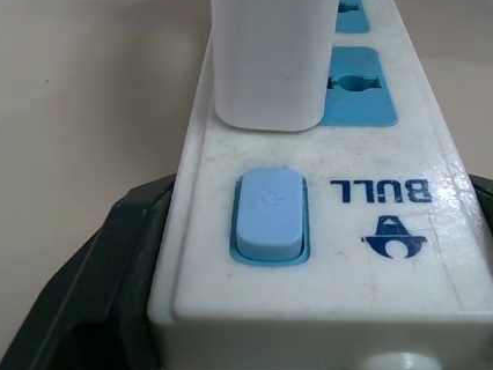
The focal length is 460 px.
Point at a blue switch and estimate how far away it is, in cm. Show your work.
Location: (272, 216)
Edge pixels: (233, 215), (307, 215)
Apparent size = 307 − 233 = 74 px
Physical size ≈ 1.2 cm
Distance = focal length × physical size / apparent size = 460 × 1.2 / 74 = 7.5 cm
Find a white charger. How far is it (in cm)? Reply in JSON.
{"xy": [277, 2], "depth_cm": 7.6}
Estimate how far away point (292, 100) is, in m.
0.09
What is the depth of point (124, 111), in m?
0.14
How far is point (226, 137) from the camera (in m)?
0.09
